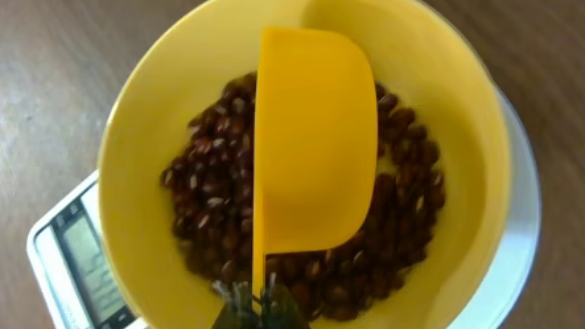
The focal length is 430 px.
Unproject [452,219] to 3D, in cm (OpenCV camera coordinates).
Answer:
(5.0, 1.7, 13.8)

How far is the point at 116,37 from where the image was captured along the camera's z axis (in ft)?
0.81

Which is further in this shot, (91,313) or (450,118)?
(91,313)

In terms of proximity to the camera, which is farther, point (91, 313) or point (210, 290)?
point (91, 313)

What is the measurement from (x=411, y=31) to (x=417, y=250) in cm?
7.0

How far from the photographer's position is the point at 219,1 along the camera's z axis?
0.14 meters

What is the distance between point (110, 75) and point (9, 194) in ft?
0.30

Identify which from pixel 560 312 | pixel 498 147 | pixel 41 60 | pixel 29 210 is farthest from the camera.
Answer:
pixel 41 60

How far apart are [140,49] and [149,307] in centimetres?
16.4

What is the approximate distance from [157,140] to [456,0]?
155mm

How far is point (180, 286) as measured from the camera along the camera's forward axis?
0.14m

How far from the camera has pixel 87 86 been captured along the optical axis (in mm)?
246

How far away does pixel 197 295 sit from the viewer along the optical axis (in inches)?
5.73

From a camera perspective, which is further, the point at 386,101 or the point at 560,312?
the point at 560,312

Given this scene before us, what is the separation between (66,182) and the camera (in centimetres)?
23.6

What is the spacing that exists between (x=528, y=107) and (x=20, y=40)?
0.30 meters

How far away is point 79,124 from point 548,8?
0.815 ft

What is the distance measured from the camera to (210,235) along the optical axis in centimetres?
15.2

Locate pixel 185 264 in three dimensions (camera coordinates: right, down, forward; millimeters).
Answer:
(-38, 35, 150)

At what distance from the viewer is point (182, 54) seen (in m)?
0.14

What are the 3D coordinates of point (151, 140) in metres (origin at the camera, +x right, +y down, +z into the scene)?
(-0.051, -0.009, 0.151)

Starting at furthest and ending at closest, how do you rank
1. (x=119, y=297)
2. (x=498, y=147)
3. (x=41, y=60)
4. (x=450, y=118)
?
1. (x=41, y=60)
2. (x=119, y=297)
3. (x=450, y=118)
4. (x=498, y=147)

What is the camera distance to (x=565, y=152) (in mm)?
184
